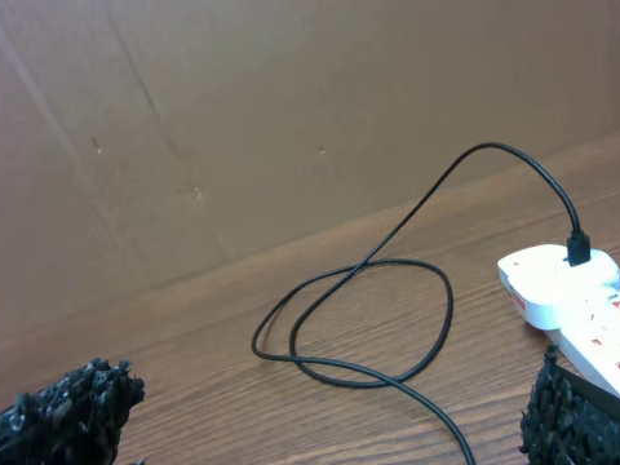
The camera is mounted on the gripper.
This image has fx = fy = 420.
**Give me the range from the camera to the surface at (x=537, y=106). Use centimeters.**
57.9 centimeters

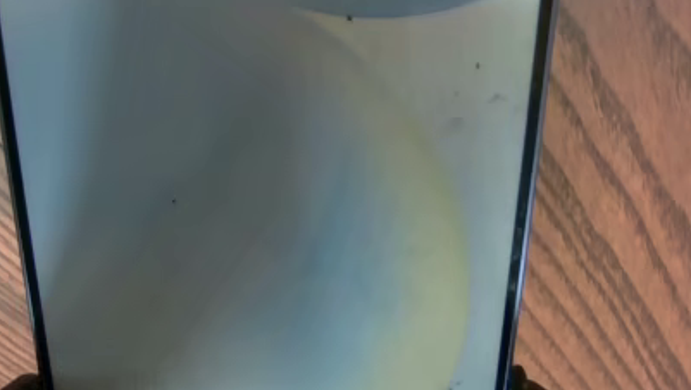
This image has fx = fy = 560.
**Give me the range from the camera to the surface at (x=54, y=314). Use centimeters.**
7.9 centimeters

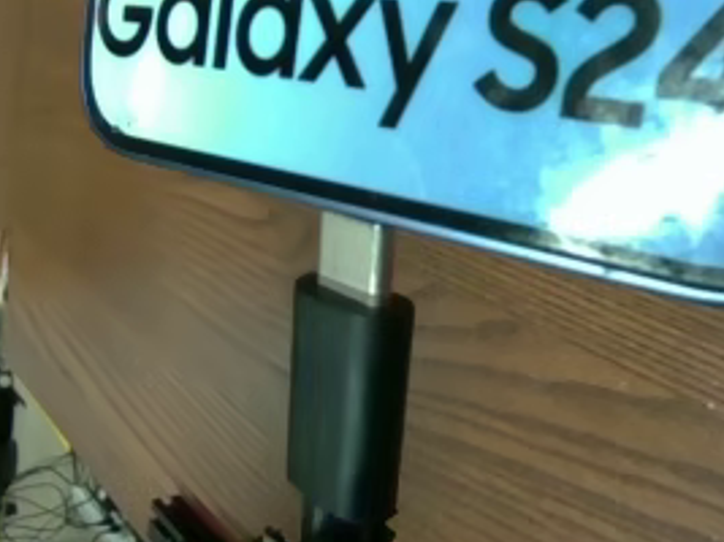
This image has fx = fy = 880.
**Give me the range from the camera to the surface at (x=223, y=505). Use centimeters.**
52.1 centimeters

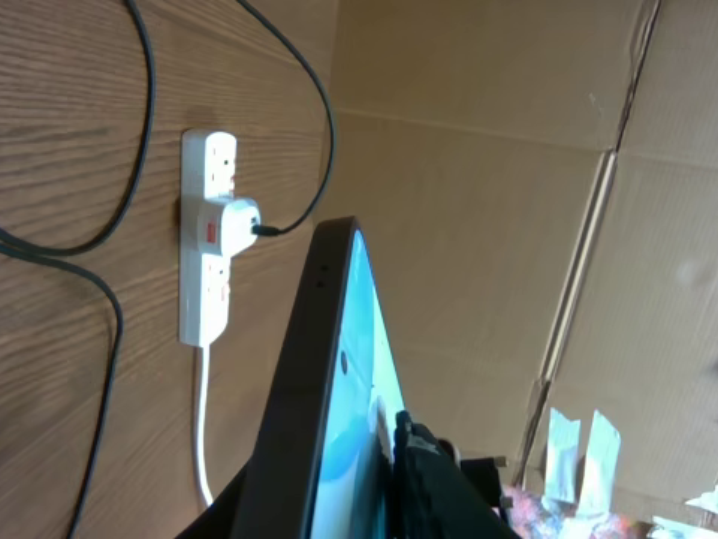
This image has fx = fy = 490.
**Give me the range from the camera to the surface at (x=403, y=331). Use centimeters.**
84.2 centimeters

